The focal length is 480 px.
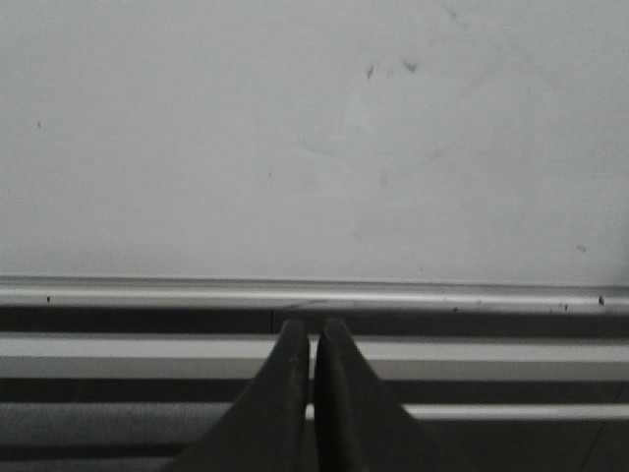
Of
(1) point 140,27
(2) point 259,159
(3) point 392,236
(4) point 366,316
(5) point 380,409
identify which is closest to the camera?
(5) point 380,409

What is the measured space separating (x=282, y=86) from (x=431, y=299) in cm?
14.2

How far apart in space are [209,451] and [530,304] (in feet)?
0.817

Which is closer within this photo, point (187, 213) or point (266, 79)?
point (266, 79)

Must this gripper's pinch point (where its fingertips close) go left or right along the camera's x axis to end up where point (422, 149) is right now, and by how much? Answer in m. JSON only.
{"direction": "right", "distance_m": 0.051}

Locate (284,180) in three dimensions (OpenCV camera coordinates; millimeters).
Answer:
(-15, -17, 233)

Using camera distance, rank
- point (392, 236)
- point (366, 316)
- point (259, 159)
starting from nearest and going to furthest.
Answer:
point (259, 159)
point (392, 236)
point (366, 316)

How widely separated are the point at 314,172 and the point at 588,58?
128 mm

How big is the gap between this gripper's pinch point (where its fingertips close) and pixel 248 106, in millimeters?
131

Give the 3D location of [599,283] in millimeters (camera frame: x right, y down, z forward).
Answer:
(158, 37, 272)

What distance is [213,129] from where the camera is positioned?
21.9 centimetres

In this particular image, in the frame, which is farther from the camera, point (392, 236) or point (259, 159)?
point (392, 236)

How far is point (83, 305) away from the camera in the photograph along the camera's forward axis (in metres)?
0.261

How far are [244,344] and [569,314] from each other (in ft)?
0.614

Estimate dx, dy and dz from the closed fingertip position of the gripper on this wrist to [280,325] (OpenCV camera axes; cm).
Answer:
(-2.0, 3.1, 16.9)

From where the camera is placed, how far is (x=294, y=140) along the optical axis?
0.732ft

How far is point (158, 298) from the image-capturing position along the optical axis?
260 mm

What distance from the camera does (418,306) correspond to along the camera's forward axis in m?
0.271

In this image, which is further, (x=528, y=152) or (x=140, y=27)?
(x=528, y=152)

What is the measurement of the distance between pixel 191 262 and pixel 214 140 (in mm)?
69

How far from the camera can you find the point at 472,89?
21.5 cm

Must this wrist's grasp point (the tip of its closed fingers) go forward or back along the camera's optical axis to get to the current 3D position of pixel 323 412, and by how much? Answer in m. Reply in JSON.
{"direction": "back", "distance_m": 0.023}

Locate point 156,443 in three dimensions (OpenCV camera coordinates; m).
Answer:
(-0.103, 0.148, 0.318)

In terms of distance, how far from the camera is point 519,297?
0.271 metres

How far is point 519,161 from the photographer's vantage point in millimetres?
232

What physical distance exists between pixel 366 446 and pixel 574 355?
0.282 metres

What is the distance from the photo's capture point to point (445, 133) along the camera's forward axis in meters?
0.224
